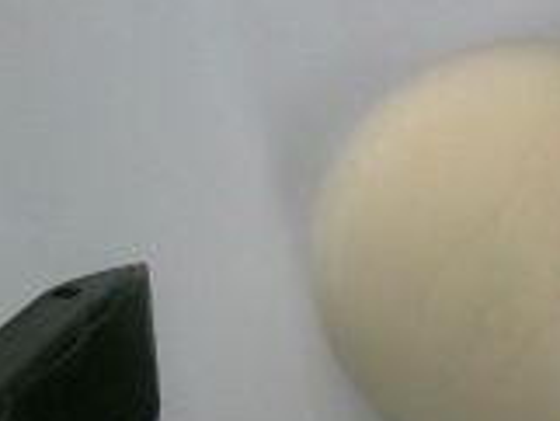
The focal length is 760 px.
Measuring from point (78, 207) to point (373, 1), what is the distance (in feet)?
0.236

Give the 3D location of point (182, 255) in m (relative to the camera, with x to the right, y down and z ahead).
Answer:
(-0.019, 0.009, 0.156)

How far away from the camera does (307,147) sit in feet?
0.490

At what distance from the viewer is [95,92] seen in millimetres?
161

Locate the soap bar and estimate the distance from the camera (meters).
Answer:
(530,252), 0.103 meters

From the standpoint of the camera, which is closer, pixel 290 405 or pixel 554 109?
pixel 554 109

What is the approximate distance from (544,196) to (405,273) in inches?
0.89

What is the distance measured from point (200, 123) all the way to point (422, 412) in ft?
0.247

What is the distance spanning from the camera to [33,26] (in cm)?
16.4

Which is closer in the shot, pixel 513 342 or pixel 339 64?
pixel 513 342

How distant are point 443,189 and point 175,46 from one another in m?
0.072

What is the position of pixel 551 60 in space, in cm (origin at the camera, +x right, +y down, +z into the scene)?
(3.9, -2.1, 10.6)

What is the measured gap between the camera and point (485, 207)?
0.105 m

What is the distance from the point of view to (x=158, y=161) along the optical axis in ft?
0.516

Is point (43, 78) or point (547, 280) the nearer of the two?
point (547, 280)

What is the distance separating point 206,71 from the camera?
0.155m

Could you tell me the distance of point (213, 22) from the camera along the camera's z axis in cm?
15.5

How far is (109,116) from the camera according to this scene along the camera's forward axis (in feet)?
0.525
